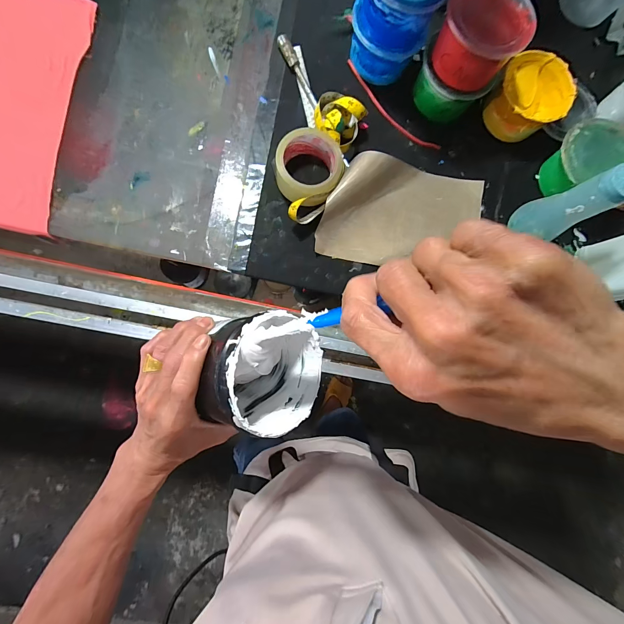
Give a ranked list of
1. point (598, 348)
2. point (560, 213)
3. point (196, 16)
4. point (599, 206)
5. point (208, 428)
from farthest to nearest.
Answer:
point (196, 16), point (560, 213), point (599, 206), point (208, 428), point (598, 348)

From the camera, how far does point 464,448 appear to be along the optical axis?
1314 mm

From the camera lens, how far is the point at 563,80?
1.593 feet

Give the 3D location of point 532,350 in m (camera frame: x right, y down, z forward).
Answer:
(0.082, 0.014, 0.117)

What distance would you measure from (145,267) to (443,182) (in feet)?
3.711

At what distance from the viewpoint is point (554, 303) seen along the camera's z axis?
11.4cm

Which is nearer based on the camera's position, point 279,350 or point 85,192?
point 279,350

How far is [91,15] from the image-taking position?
48.7cm

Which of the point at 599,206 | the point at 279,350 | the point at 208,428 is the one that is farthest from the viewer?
the point at 599,206

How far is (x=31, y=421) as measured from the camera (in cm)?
114.8

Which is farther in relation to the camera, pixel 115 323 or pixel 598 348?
pixel 115 323

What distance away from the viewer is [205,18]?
0.508m

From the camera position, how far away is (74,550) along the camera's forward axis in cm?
28.1

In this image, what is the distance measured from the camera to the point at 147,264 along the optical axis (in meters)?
1.229

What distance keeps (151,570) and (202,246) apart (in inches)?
50.48

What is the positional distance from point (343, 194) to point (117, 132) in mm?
356

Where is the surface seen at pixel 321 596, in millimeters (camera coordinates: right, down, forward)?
(6, 185, 204)

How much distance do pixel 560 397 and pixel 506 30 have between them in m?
0.522

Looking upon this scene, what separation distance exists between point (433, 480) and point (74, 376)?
4.931 ft

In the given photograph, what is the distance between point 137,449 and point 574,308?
1.140 ft

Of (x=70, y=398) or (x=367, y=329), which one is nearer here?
(x=367, y=329)

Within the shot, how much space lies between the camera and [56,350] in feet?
3.899

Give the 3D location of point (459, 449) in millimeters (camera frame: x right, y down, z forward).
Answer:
(620, 580, 1318)
